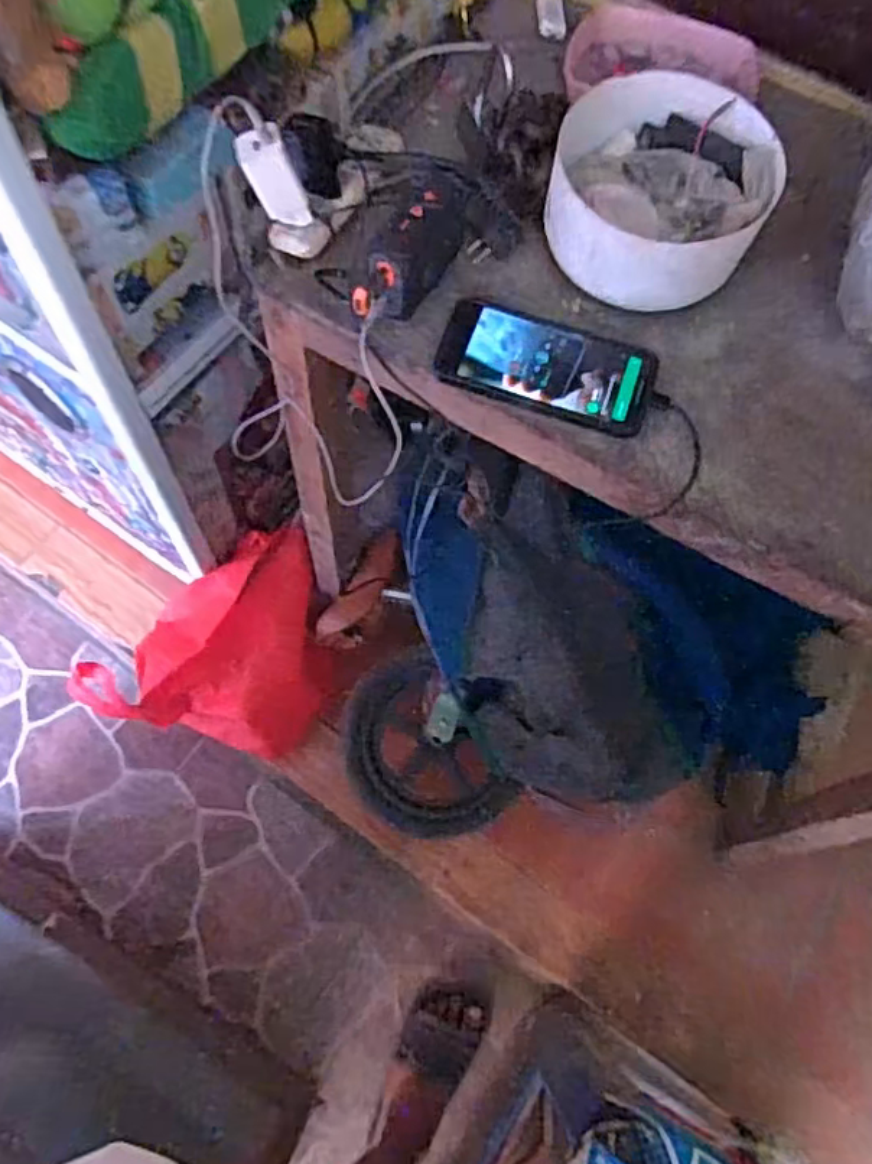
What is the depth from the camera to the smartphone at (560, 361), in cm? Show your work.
Edge pixels: (442, 335), (650, 400)
Real span across the line of sight ≈ 16.4 cm
Span in pixels = √((650 - 442)² + (400 - 335)²) = 218 px
Focal length ≈ 840 px
Depth = focal length · real span / span in pixels = 840 · 16.4 / 218 = 63.2 cm
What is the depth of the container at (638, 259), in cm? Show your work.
Edge pixels: (547, 191), (784, 191)
Real span across the line of sight ≈ 18.2 cm
Span in pixels = 784 - 547 = 237 px
Depth = focal length · real span / span in pixels = 840 · 18.2 / 237 = 64.5 cm
